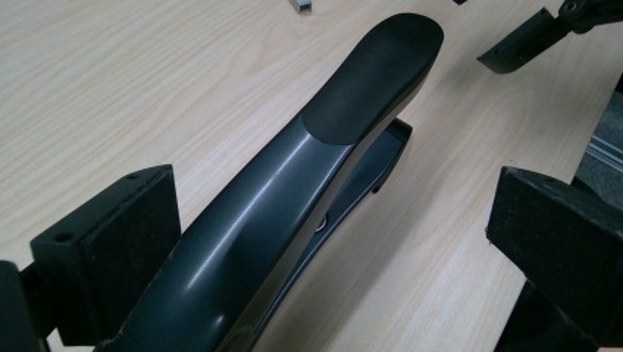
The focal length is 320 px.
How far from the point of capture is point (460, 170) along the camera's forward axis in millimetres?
226

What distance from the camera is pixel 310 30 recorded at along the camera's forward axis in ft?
0.95

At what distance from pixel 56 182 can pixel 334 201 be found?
183 mm

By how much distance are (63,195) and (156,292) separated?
16.3cm

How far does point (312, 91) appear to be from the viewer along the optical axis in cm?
25.5

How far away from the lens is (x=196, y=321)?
103mm

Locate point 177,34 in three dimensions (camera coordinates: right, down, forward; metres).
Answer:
(-0.119, -0.125, 0.280)

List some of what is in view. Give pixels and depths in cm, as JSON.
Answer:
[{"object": "stapler", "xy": [294, 191], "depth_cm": 12.1}]

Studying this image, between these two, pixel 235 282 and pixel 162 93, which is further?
pixel 162 93

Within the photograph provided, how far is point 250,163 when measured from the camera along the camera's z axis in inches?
5.03

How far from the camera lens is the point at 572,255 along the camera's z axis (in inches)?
2.68

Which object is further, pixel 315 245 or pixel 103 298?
pixel 315 245

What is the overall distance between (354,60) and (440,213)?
0.397 ft

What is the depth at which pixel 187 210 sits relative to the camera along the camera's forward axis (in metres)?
0.20

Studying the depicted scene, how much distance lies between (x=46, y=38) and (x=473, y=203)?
1.202 feet

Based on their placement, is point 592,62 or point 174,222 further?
point 592,62

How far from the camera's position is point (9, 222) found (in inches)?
7.65

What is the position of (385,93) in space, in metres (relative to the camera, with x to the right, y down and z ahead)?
(0.032, -0.036, 0.136)
